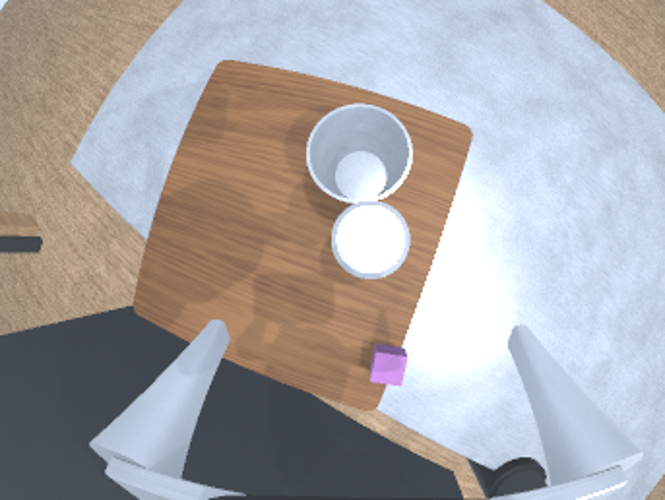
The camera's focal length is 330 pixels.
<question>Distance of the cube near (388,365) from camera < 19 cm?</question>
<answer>No.</answer>
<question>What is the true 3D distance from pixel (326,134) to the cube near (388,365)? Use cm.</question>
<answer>22.9 cm.</answer>
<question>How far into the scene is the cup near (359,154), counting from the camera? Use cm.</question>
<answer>34.4 cm.</answer>
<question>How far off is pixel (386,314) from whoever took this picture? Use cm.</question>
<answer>34.3 cm.</answer>
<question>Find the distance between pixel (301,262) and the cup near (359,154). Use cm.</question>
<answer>13.3 cm.</answer>
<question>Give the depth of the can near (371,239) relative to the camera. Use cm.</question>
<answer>21.3 cm.</answer>
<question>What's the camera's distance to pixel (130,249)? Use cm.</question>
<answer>113.0 cm.</answer>
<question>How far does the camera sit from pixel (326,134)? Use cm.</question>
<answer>28.3 cm.</answer>
